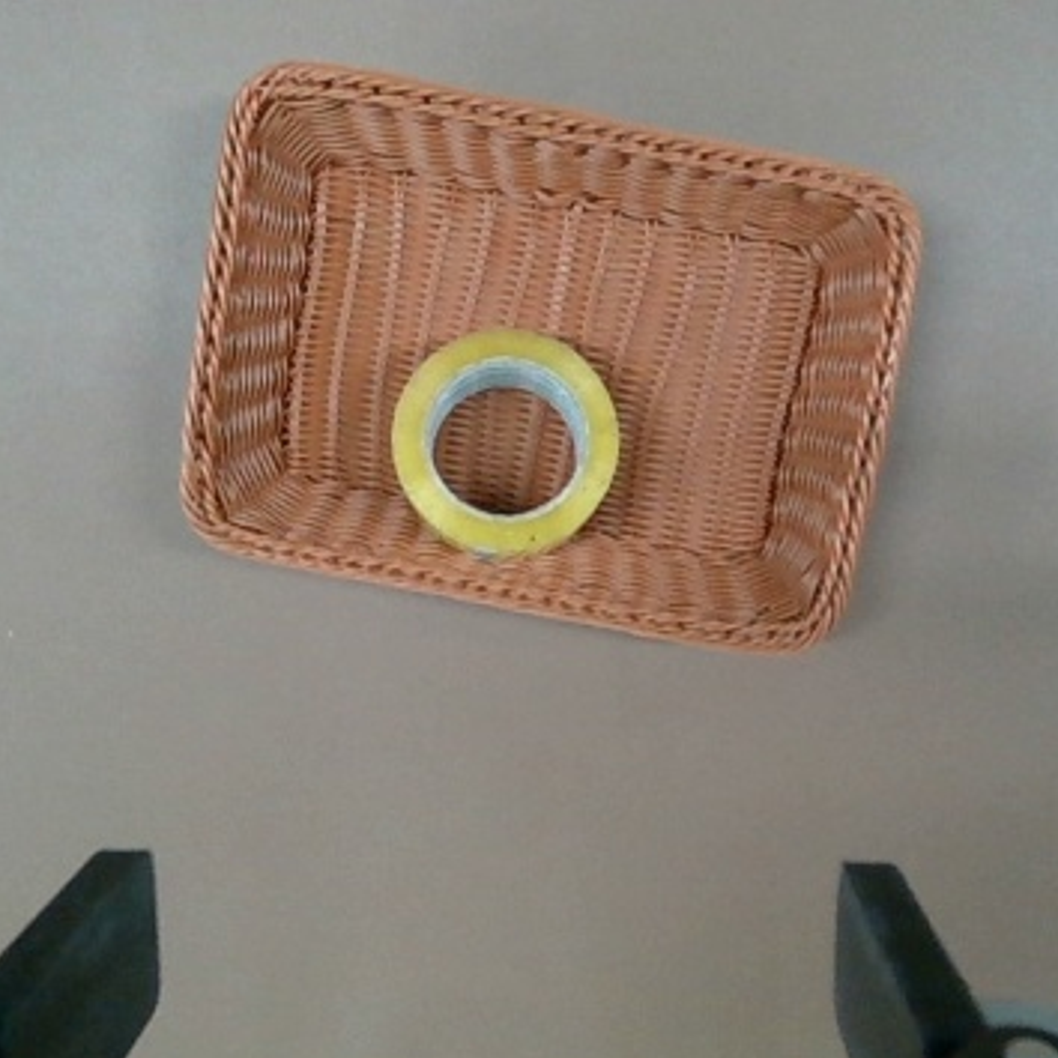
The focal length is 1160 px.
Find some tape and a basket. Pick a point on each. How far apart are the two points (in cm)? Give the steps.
Tape: pixel (533, 363), depth ≈ 53.5 cm
Basket: pixel (730, 282), depth ≈ 56.7 cm
Difference across the image ≈ 10.5 cm
Depth difference = 56.7 − 53.5 = 3.2 cm
Total distance = √(difference across the image² + depth difference²) = √(10.5² + 3.2²) = 11.0 cm
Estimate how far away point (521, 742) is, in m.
0.60
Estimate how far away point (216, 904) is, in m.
0.61
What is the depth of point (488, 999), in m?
0.62
